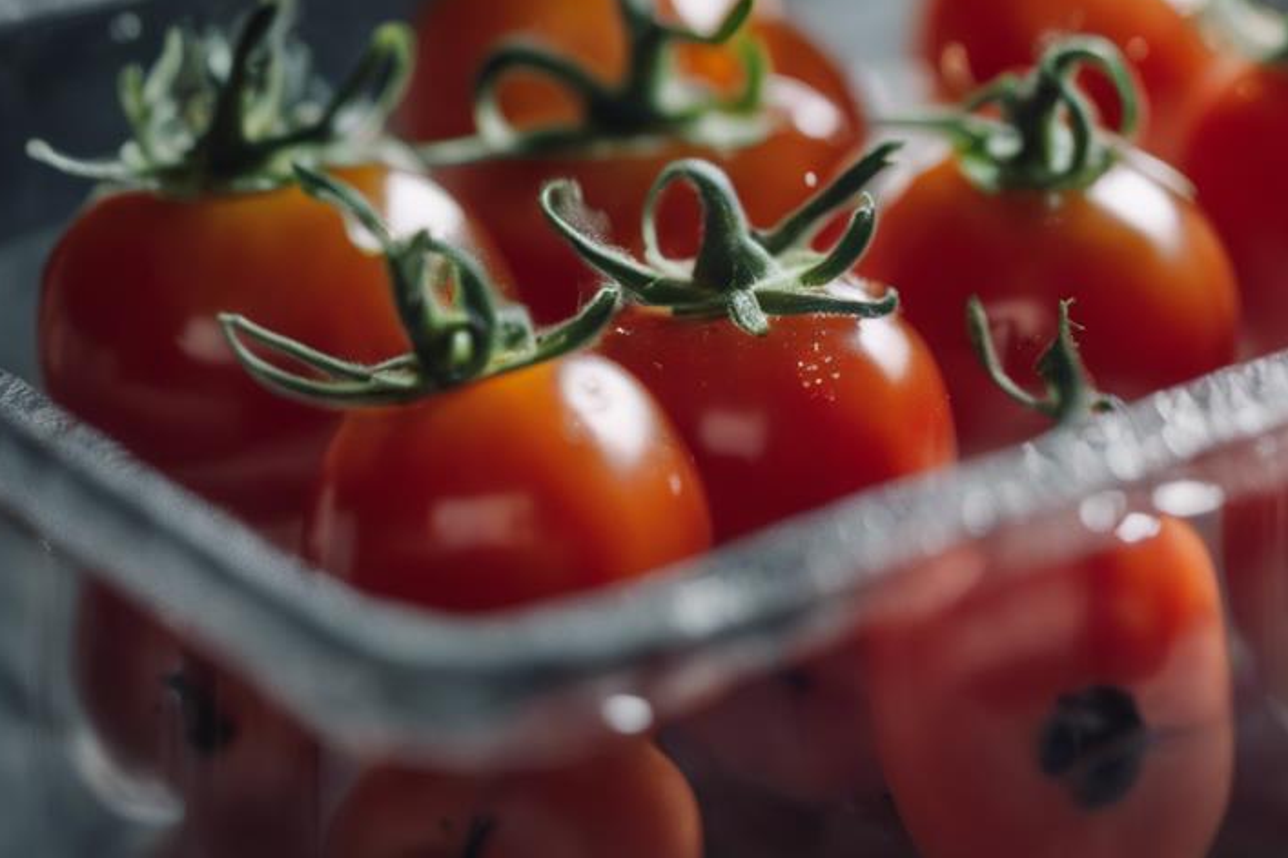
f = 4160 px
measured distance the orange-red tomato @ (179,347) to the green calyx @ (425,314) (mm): 37
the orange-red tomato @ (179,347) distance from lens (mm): 309
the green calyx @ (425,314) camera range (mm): 279
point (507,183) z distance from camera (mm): 329
